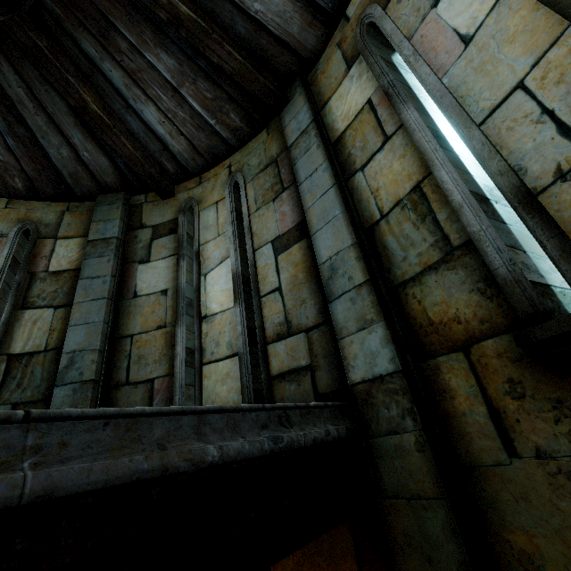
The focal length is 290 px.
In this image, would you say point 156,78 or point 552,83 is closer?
point 552,83

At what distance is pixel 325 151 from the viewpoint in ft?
10.2

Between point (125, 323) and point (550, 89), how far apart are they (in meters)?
4.64

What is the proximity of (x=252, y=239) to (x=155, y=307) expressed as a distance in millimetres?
1671

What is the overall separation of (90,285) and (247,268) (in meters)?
2.32

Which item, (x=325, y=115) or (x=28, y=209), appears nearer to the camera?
(x=325, y=115)

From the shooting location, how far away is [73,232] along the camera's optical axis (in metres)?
4.76

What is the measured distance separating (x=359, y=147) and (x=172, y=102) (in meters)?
2.77

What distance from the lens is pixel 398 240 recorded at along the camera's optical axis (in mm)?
2328

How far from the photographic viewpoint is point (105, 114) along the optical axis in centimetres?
372

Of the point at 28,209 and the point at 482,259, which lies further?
the point at 28,209

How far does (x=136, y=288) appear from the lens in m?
4.21

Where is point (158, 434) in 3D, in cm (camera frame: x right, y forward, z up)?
(-52, 116, -61)

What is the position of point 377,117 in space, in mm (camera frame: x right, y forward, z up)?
(880, 2721, 1603)

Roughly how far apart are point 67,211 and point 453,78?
579 centimetres

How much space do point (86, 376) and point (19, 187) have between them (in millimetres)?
3508

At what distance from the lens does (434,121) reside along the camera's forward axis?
244 cm

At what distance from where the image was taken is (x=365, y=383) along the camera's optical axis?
2.15 m

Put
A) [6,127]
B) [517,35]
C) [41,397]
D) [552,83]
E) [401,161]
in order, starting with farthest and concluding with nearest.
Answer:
[6,127] → [41,397] → [401,161] → [517,35] → [552,83]

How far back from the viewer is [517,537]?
1457 millimetres

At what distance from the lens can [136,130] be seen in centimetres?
418

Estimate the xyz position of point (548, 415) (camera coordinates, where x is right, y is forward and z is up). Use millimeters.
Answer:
(1316, 1430, -650)

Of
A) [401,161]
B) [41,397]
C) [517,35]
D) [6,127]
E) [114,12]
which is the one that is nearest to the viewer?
[517,35]
